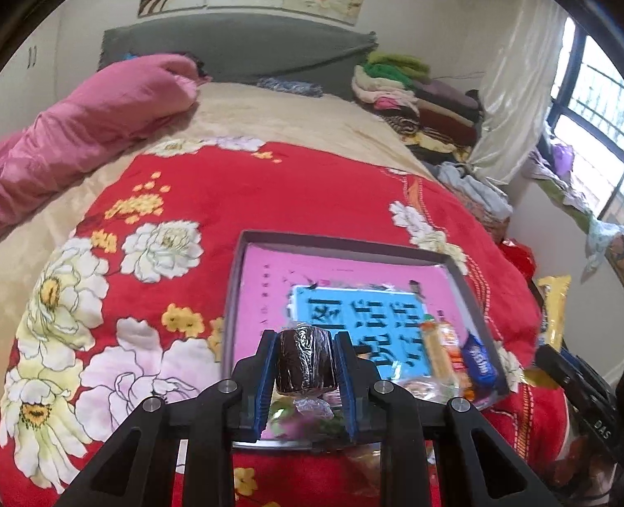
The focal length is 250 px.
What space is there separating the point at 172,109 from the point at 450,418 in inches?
33.82

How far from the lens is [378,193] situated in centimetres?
50.5

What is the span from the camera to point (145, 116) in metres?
0.492

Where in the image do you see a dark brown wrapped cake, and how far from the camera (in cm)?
(305, 359), 10.1 cm

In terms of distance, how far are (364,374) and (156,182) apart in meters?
0.427

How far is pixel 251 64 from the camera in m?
1.425

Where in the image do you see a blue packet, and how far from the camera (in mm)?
(479, 359), 205 mm

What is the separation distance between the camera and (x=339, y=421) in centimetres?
15.0

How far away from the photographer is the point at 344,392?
0.079 meters

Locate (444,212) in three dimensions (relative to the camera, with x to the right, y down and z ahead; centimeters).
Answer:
(30.4, -9.8, 52.7)

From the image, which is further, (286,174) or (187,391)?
(286,174)

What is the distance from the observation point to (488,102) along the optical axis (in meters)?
1.252

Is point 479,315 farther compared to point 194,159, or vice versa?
point 194,159

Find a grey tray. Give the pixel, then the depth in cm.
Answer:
[337,243], 31.9 cm

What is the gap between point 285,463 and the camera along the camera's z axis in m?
0.145

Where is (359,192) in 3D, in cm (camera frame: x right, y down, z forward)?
(9.2, -11.9, 48.3)

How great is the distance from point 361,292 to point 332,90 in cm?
185.7

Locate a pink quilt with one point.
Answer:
(78, 130)

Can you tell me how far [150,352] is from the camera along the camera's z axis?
0.195 m

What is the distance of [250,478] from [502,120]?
1.957m

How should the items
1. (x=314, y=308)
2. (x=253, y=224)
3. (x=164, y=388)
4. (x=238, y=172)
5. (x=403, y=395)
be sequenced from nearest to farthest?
(x=403, y=395), (x=164, y=388), (x=314, y=308), (x=253, y=224), (x=238, y=172)
